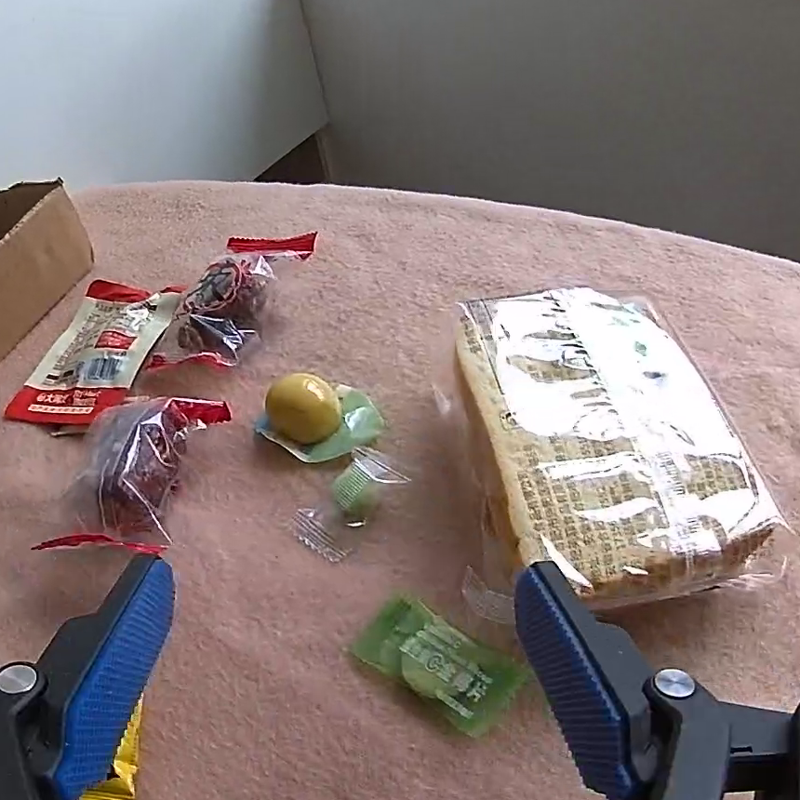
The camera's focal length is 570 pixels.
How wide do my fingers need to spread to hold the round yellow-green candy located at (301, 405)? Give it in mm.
Close to 28 millimeters.
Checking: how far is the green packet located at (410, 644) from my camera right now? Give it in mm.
Its depth is about 154 millimeters.
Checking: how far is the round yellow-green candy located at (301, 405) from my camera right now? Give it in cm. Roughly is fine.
21 centimeters.
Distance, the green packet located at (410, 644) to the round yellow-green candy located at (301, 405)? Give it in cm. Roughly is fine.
roughly 10 centimeters
